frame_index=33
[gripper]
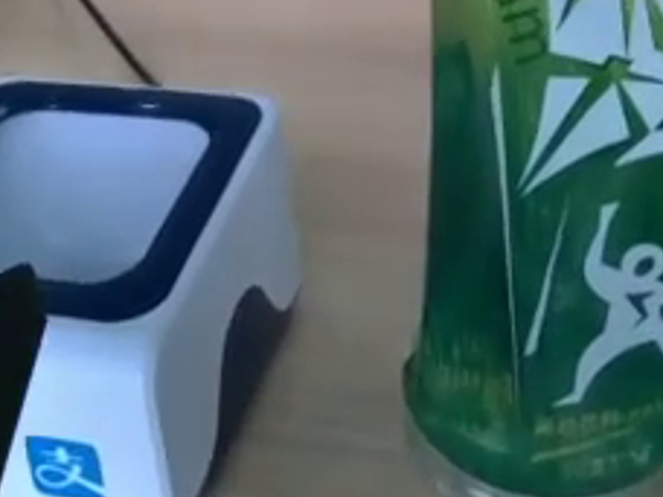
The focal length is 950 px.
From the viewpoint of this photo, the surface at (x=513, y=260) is 179 millimetres away.
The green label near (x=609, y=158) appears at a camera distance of 165 millimetres.
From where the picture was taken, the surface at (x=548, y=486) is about 204 millimetres away.
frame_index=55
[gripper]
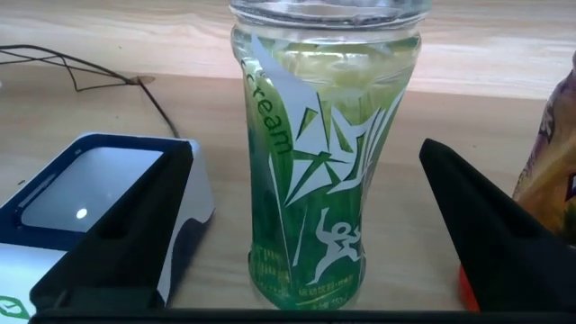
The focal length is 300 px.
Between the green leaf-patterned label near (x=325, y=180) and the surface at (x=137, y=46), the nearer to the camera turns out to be the green leaf-patterned label near (x=325, y=180).
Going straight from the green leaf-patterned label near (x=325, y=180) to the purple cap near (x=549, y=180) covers 102 millimetres.
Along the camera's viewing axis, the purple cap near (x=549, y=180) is 127 millimetres out.
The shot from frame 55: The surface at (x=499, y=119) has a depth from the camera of 388 millimetres.
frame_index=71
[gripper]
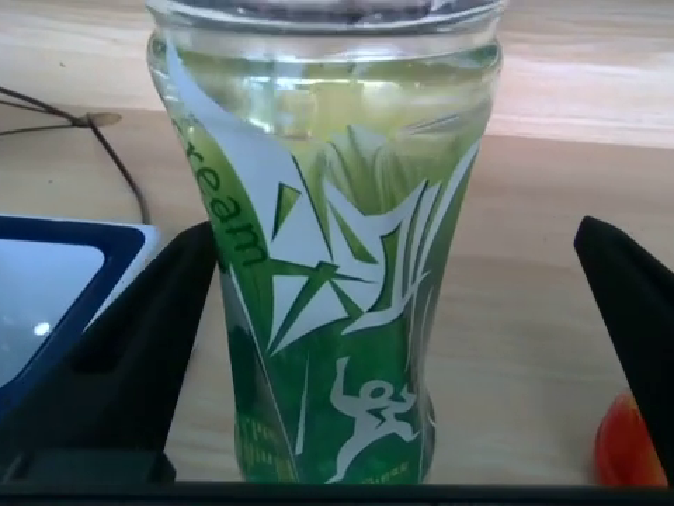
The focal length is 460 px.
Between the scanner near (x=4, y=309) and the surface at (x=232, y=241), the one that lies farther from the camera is the scanner near (x=4, y=309).
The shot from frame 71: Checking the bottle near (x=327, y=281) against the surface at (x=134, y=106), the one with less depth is the bottle near (x=327, y=281).
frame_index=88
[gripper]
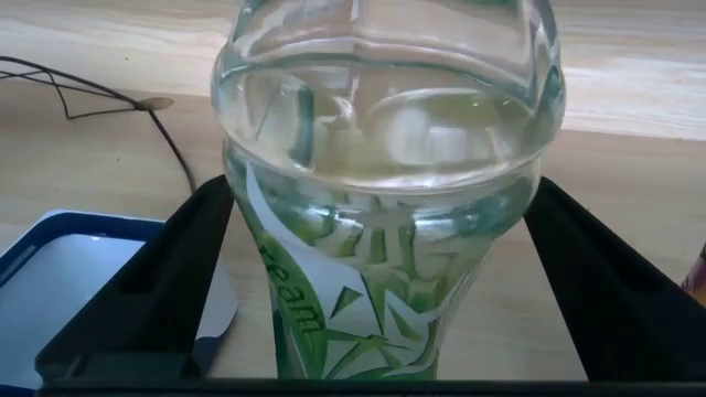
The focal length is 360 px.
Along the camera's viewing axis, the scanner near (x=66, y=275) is 160 millimetres out.
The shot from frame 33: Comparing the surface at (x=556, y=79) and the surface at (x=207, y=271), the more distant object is the surface at (x=207, y=271).
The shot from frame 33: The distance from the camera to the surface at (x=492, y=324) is 191 millimetres.
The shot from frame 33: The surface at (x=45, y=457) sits 205 millimetres from the camera.
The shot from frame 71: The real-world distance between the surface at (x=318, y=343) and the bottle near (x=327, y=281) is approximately 17 millimetres.
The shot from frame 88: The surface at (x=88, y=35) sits 481 millimetres from the camera.
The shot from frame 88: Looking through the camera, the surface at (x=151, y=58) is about 485 millimetres away.
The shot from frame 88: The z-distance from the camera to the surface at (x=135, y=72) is 502 millimetres.
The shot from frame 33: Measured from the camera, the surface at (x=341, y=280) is 318 millimetres away.
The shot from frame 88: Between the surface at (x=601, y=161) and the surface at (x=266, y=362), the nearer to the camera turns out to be the surface at (x=266, y=362).
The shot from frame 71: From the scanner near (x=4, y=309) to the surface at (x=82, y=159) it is 302 millimetres.
